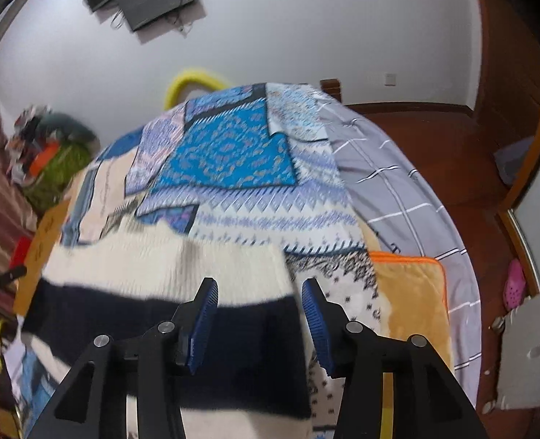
1. From where this photo was taken, how far away is point <137, 216>, in cm?
about 32 centimeters
2. From where this photo was taken, how far away is point <427, 250>, in cm?
about 26 centimeters
3. From where this photo was taken, how far away is point <83, 113>, in cm?
about 108 centimeters
4. From where this photo was taken, how far away is point <359, 89>, in cm?
about 123 centimeters
